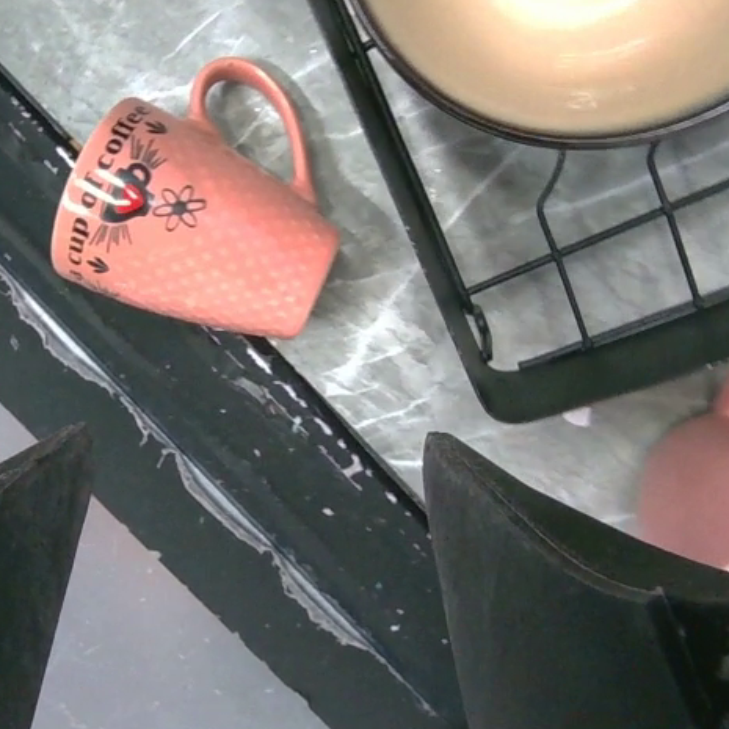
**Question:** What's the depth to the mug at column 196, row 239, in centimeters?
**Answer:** around 22.4 centimeters

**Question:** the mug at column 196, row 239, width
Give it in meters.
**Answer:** around 0.089 meters

